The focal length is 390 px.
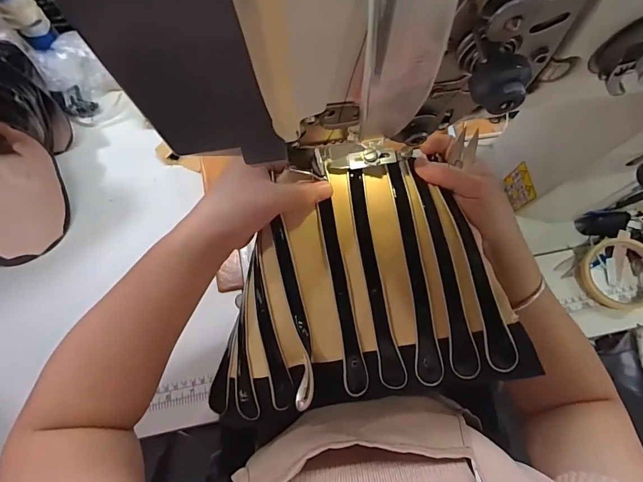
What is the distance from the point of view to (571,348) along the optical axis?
1.150 feet

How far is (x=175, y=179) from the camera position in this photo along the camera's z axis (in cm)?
56.9

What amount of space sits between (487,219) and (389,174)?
0.306 feet

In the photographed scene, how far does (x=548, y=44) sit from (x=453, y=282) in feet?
0.627

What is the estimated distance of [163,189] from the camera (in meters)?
0.560

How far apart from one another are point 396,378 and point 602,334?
31.9 centimetres

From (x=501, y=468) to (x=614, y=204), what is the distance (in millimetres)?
349

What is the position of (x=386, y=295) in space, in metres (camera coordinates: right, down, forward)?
(0.056, 0.046, 0.319)

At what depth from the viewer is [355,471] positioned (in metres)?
0.293

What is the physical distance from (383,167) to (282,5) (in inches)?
8.64

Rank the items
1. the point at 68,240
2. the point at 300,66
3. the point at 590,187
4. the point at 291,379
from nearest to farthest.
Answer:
the point at 300,66 → the point at 291,379 → the point at 590,187 → the point at 68,240

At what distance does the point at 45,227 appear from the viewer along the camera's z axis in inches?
20.60

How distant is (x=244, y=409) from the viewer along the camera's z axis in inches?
13.22

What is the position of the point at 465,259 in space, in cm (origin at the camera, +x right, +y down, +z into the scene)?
(11.9, 1.5, 31.0)

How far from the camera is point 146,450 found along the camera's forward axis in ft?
3.298

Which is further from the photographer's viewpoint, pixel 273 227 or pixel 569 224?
pixel 569 224

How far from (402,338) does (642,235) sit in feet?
1.305

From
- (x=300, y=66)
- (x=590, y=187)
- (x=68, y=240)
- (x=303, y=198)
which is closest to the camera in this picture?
(x=300, y=66)

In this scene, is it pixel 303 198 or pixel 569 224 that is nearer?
pixel 303 198

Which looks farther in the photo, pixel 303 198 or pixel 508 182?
pixel 508 182

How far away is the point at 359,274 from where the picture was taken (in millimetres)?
325

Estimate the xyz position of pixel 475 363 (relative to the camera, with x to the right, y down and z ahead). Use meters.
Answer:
(0.125, 0.099, 0.304)

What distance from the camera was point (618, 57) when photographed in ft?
0.525
